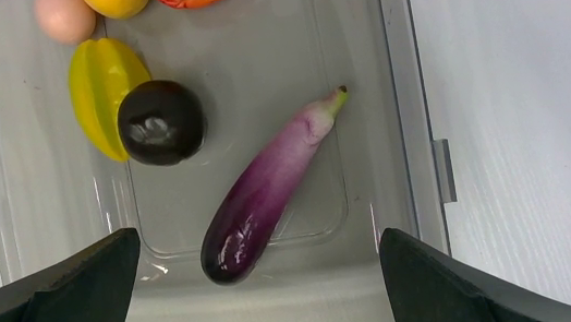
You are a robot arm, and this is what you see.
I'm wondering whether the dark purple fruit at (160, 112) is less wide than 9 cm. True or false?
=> true
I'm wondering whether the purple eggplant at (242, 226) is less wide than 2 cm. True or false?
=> false
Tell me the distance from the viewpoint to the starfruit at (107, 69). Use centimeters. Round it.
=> 32
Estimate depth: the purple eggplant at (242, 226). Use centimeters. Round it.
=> 30
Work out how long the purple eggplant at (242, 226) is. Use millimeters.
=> 147
